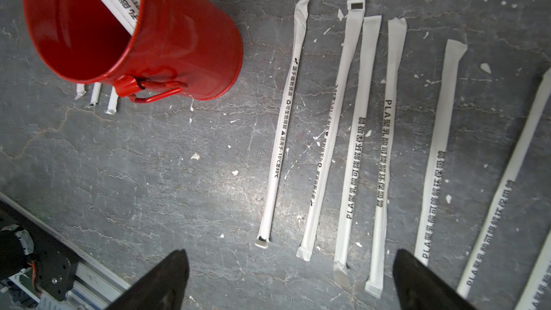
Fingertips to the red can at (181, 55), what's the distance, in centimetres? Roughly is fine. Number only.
14
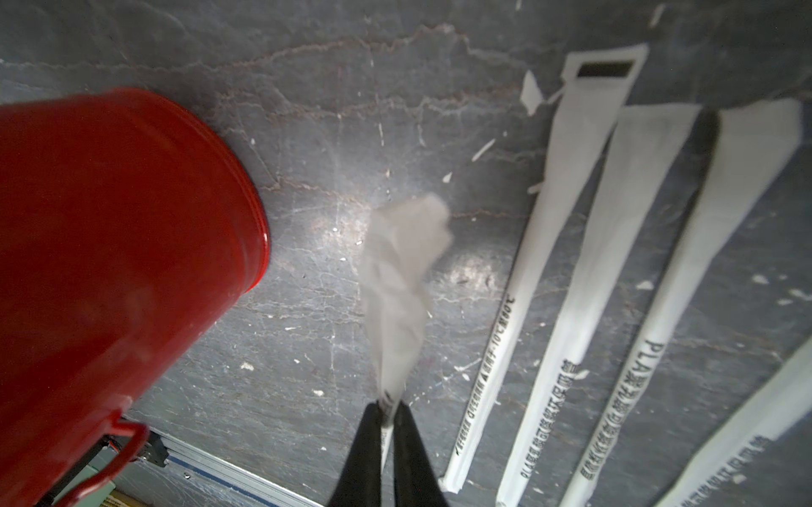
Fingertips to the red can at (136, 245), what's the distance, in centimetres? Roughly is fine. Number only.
9
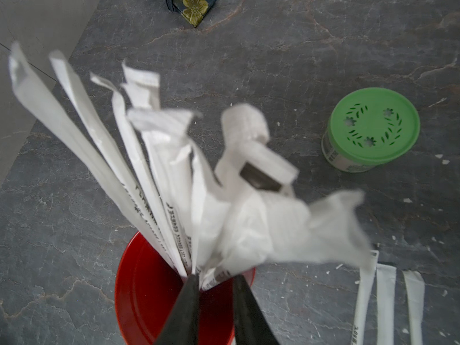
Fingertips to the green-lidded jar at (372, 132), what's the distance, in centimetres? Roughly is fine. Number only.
18
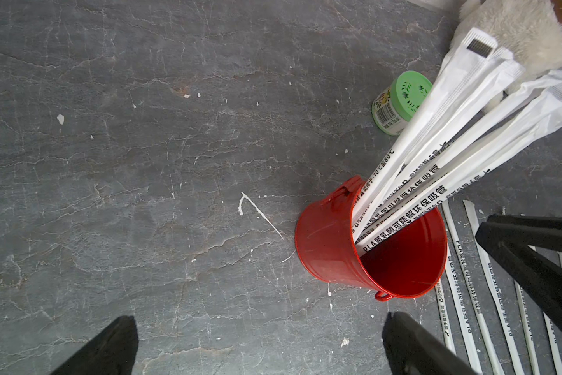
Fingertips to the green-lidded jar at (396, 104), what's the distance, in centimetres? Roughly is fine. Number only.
33
